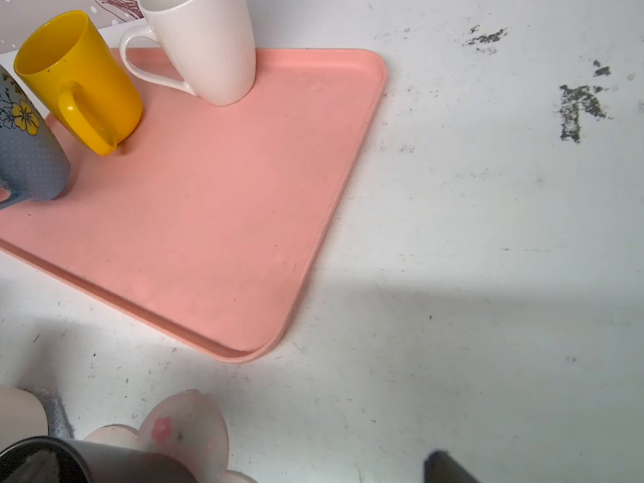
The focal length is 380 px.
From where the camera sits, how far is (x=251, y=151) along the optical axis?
33.0cm

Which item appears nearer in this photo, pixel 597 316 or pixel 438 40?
pixel 597 316

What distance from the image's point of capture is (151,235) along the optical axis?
1.006 ft

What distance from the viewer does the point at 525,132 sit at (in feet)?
0.97

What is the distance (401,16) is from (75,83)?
0.30m

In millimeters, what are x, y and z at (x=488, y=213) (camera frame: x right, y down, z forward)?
(100, -16, 270)

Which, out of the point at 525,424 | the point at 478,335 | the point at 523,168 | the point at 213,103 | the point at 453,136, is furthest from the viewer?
the point at 213,103

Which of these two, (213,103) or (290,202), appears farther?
(213,103)

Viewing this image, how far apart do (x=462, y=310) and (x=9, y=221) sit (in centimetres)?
43.1

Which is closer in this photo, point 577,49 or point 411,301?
point 411,301

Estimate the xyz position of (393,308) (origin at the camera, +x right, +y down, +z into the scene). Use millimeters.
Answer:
(40, 39, 250)

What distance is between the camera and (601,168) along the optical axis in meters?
0.27

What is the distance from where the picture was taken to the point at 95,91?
318 millimetres

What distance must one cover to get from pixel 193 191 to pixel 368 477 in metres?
0.24

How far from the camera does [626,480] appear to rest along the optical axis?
0.20 m

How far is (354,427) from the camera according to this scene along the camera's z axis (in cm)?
22.1

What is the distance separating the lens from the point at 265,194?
30.5 cm

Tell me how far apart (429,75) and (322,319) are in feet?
0.68

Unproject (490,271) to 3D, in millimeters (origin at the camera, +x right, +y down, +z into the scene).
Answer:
(95, 17, 253)

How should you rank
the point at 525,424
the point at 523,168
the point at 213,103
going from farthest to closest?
the point at 213,103
the point at 523,168
the point at 525,424

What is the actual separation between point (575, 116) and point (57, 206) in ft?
1.43

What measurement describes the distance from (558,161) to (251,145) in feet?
0.71

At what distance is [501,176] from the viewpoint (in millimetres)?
282
